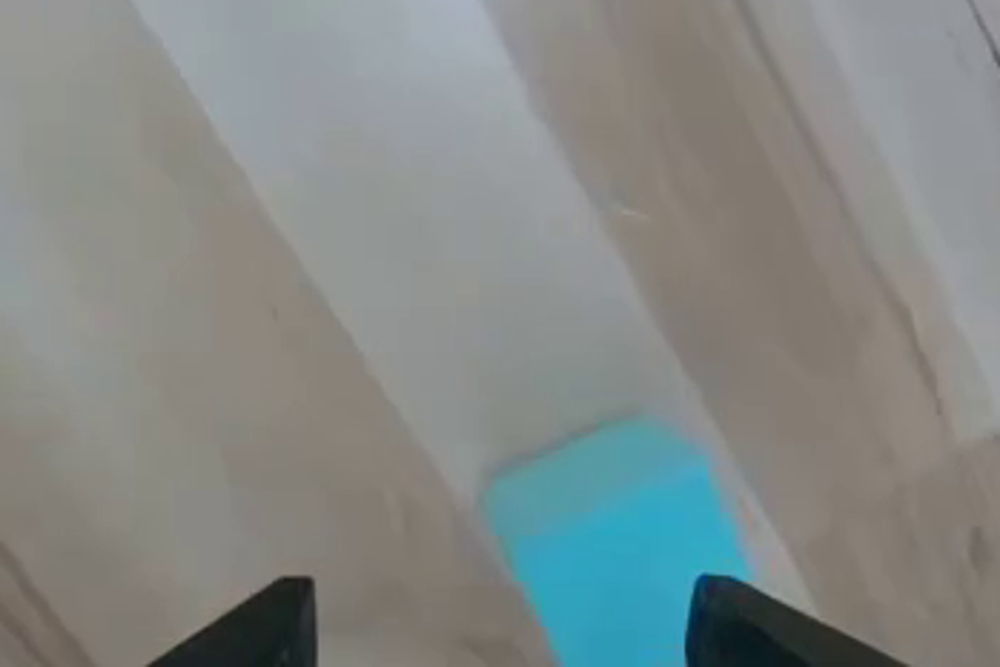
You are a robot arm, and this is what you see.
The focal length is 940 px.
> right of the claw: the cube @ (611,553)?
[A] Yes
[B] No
A
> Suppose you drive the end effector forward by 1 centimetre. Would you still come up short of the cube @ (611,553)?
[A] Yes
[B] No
A
